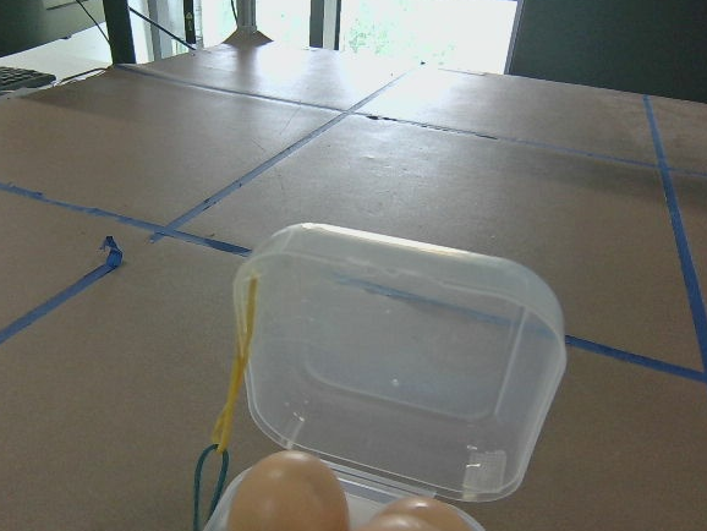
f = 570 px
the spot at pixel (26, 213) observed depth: 47.3 centimetres
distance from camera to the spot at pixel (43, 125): 66.6 centimetres
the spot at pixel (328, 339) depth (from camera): 20.1 centimetres
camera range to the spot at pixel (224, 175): 57.2 centimetres
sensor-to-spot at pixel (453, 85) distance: 97.6 centimetres
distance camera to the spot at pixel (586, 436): 30.2 centimetres
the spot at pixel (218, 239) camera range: 45.8 centimetres
